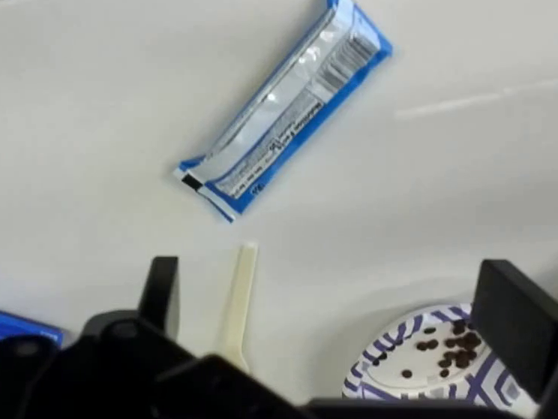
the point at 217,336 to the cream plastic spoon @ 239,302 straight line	3.8 centimeters
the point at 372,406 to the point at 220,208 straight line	24.6 centimeters
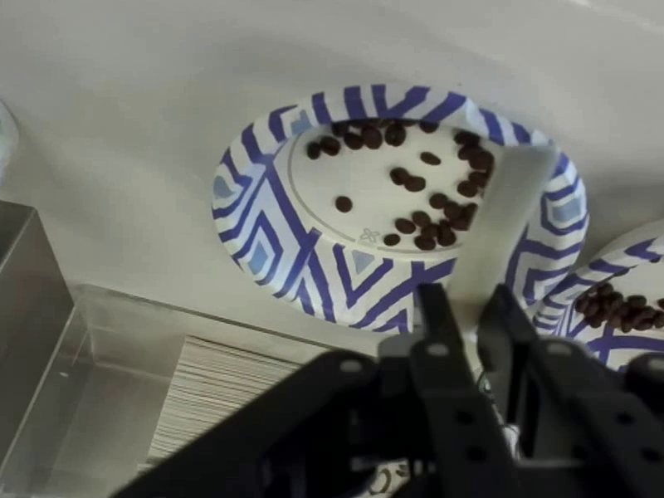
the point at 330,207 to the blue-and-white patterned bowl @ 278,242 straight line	3.0 centimeters
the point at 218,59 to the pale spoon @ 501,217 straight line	13.8 centimeters
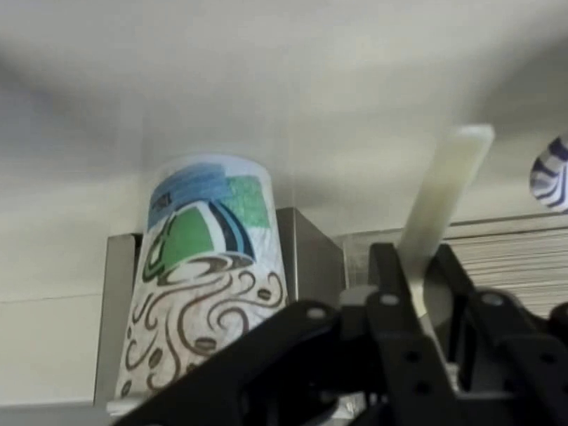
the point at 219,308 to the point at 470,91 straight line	13.8 centimeters
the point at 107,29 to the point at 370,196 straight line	18.7 centimeters
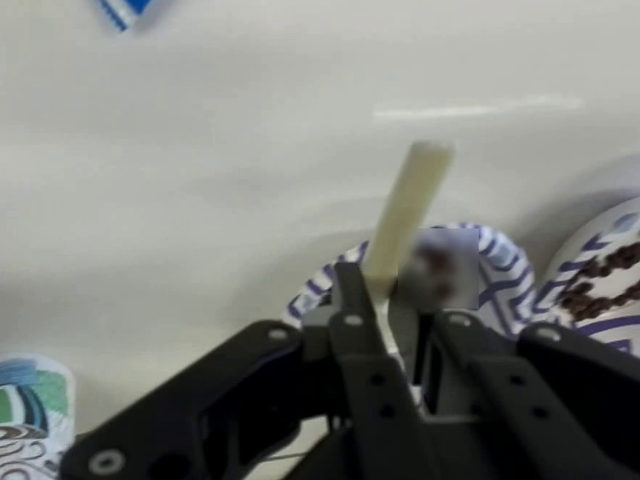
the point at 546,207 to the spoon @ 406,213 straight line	20.7 centimeters
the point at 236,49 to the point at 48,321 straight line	18.4 centimeters
